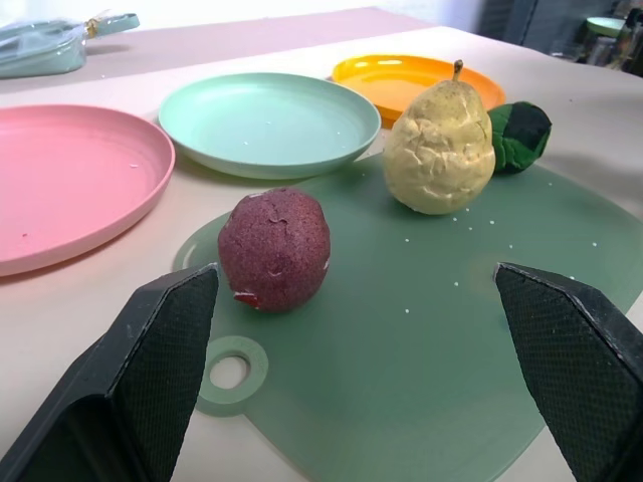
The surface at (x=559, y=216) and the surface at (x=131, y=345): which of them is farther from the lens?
The surface at (x=559, y=216).
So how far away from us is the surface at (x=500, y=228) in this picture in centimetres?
27.2 cm.
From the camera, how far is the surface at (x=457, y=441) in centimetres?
16.0 cm.
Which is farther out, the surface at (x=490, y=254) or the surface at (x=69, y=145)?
The surface at (x=69, y=145).
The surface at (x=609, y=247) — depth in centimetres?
26.7 cm.
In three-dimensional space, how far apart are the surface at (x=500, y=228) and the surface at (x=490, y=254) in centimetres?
3.3 cm.
